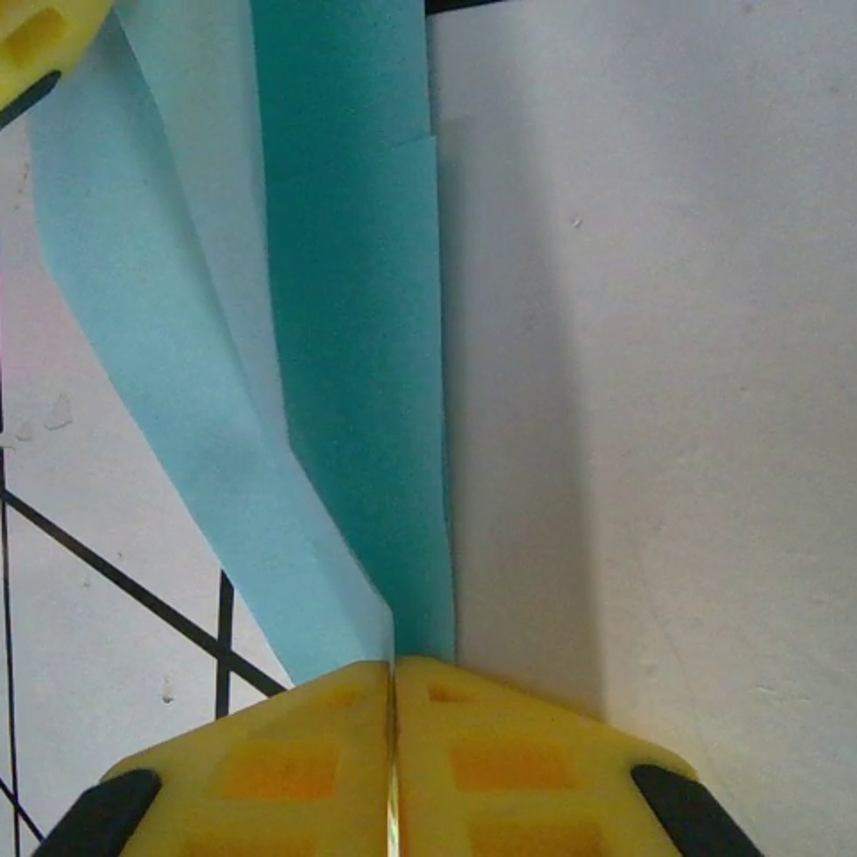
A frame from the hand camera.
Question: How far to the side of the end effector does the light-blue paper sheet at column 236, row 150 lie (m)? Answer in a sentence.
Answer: I need to move sideways to line up with the light-blue paper sheet, and the move is 0.02m left.

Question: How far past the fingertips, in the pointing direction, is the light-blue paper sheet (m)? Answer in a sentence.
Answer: Moving straight along its axis, the tool tip reaches the level of the light-blue paper sheet after 0.04m.

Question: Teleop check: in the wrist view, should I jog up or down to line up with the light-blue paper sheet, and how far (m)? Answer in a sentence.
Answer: Aligning the fingers with the light-blue paper sheet, as seen in the wrist camera, takes a vertical move of 0.06m up.

